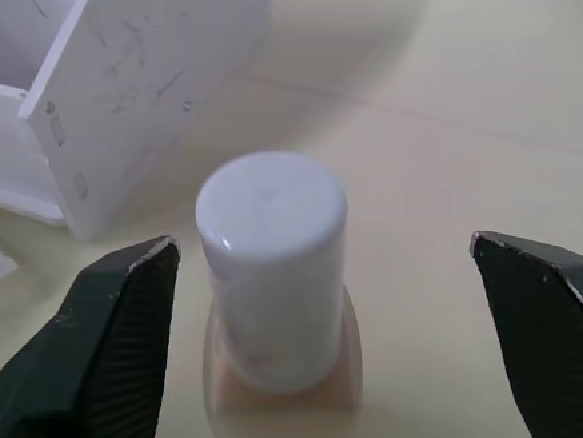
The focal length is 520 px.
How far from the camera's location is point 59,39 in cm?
17.1

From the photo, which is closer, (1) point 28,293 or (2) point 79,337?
(2) point 79,337

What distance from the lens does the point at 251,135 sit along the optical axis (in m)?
0.26

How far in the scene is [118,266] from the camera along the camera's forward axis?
78 mm

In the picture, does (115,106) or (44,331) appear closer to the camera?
(44,331)

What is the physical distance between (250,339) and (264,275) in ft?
0.07

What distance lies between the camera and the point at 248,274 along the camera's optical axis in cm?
7.7

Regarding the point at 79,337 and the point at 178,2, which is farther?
the point at 178,2

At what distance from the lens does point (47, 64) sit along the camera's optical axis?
170 millimetres

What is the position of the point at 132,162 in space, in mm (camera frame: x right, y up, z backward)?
(-70, 25, -230)

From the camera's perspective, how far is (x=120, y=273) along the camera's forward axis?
0.249ft

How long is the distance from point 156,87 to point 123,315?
179 millimetres

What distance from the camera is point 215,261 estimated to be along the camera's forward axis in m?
0.08

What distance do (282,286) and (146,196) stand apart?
167 mm

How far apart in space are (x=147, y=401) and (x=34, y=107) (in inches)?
4.92

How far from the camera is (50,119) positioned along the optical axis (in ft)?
0.57

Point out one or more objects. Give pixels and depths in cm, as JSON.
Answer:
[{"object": "upright beige bottle", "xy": [278, 330], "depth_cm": 9.1}]

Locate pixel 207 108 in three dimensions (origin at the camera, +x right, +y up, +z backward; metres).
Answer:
(-0.044, 0.059, -0.277)
